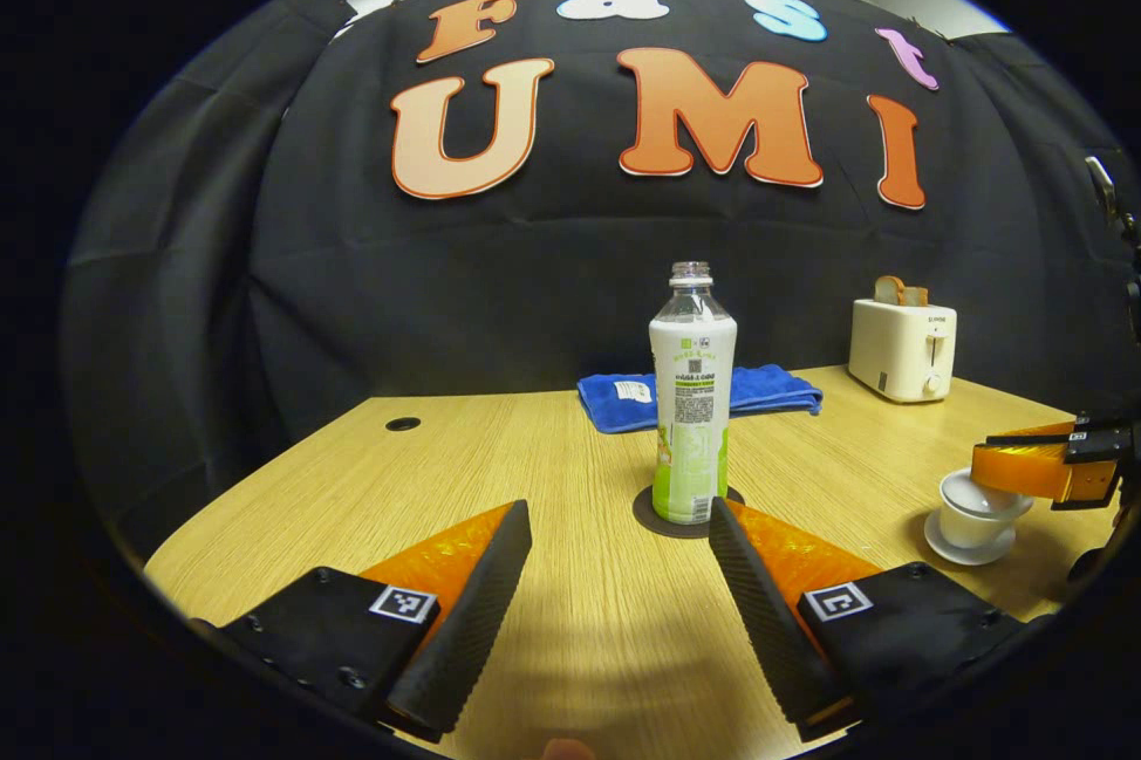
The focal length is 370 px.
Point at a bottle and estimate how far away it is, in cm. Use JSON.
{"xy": [691, 329], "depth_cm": 23.3}
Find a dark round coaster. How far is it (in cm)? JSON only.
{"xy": [687, 532], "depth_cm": 26.9}
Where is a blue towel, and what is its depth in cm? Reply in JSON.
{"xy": [619, 397], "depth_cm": 56.0}
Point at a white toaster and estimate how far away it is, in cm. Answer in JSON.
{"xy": [900, 333], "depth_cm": 47.3}
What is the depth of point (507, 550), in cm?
10.9
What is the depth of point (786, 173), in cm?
56.6
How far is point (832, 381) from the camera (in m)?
0.645
